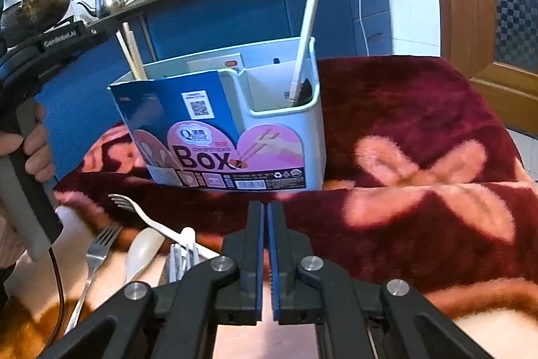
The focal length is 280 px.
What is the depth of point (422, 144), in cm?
24.5
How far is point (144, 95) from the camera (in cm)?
21.1
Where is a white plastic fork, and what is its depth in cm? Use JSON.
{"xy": [121, 201], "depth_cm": 25.5}
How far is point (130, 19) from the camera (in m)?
0.581
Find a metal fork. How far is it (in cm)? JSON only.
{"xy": [96, 254], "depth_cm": 19.6}
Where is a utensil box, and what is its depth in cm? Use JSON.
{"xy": [212, 121], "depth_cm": 20.6}
